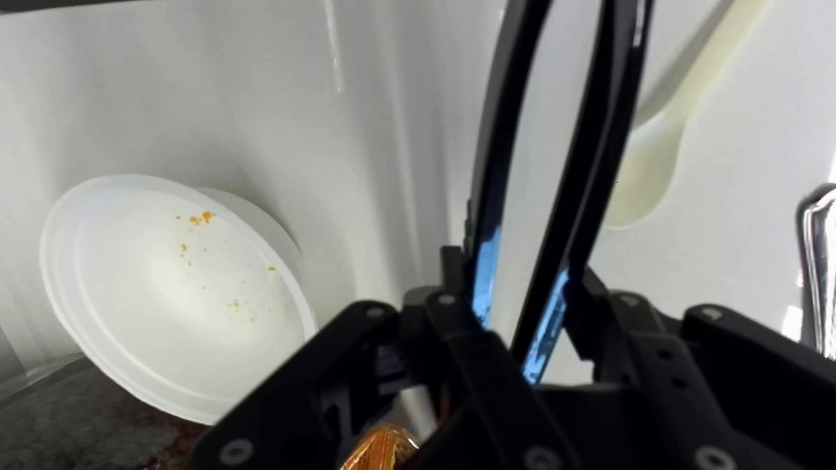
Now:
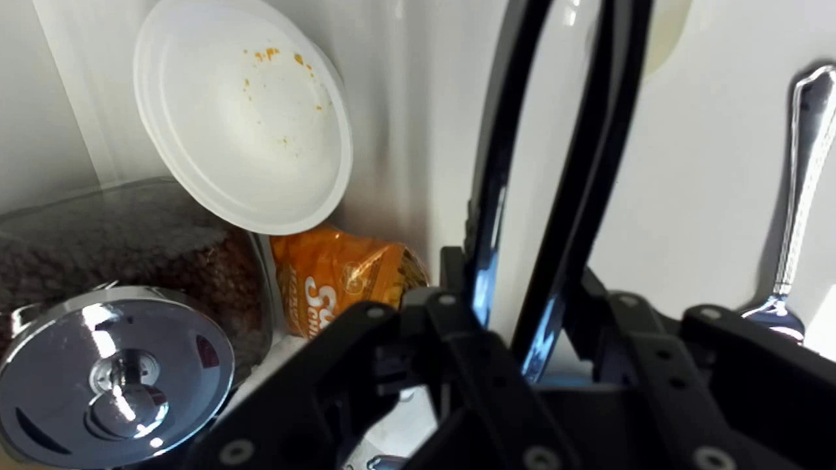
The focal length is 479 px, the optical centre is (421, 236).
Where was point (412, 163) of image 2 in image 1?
hidden
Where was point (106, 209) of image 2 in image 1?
[21, 424]
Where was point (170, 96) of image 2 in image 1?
[91, 285]
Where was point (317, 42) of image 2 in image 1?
[261, 201]
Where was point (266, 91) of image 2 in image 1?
[207, 256]
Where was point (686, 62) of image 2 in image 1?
[682, 196]
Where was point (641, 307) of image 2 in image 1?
on the gripper
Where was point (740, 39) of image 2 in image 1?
[738, 170]
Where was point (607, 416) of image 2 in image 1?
on the gripper
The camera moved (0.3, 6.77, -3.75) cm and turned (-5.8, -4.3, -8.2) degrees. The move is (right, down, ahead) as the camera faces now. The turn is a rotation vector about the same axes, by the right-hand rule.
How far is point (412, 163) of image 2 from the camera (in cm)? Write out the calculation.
In image 1: hidden, so can't triangulate
Depth ≈ 32.9 cm
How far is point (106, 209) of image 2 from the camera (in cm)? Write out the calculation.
In image 1: (21, 424)
Lens distortion: small
Corrected for the turn = (21, 424) rotated by (5.8, 4.3, 8.2) degrees = (71, 310)
Shift in y = 310 - 209 = 101 px
Pixels from centre = 310 - 236 = 74 px
Depth = (focal length · move down - pixels from centre · move ahead) / shift = (479 · 6.77 - 74 · (-3.75)) / 101 = (3242.83 - (-277.5)) / 101 = 3520.33 / 101 = 34.9 cm
